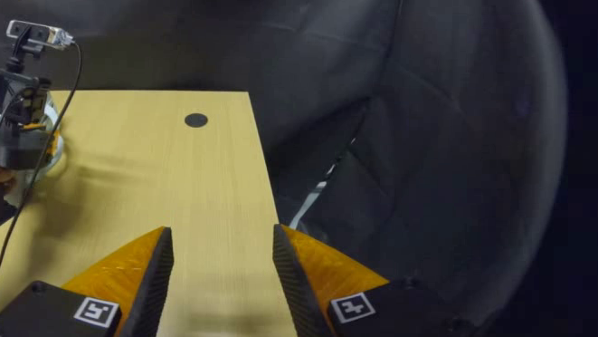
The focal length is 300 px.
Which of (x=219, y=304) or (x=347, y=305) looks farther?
(x=219, y=304)

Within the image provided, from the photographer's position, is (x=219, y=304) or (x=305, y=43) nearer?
(x=219, y=304)

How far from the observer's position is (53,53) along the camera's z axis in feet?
1.820

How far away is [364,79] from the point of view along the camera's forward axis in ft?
2.933

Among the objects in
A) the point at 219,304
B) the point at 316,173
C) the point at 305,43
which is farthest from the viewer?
the point at 316,173

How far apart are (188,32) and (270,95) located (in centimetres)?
31.5

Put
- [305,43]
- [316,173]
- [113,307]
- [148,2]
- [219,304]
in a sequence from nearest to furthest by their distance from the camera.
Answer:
1. [113,307]
2. [219,304]
3. [148,2]
4. [305,43]
5. [316,173]

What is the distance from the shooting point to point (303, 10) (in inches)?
26.59

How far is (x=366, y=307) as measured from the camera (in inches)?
3.34

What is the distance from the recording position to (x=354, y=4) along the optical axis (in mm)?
699

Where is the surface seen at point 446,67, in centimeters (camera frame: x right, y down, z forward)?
(41.0, -27.4, 67.8)

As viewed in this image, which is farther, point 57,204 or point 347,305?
point 57,204

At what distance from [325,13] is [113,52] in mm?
588

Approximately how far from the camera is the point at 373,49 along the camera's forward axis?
824mm

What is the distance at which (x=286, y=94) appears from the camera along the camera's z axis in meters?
0.861

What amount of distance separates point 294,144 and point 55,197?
2.496 ft

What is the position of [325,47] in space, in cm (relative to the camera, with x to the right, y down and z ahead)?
(9.1, -37.7, 77.7)

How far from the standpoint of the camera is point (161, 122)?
646mm

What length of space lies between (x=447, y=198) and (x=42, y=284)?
0.847 m

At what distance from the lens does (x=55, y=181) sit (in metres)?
0.434

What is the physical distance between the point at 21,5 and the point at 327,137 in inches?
42.90

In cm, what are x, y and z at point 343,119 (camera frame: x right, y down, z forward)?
(15.6, -18.4, 99.2)
